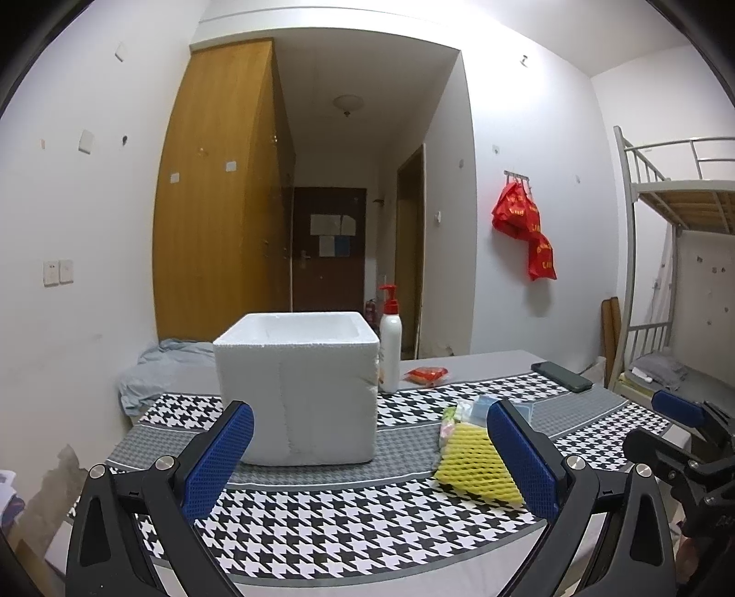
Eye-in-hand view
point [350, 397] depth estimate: 30 centimeters
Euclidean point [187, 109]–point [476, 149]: 176 centimeters
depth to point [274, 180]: 210 centimeters
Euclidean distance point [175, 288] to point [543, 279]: 223 centimeters
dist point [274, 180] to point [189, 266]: 120 centimeters
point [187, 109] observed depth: 107 centimeters
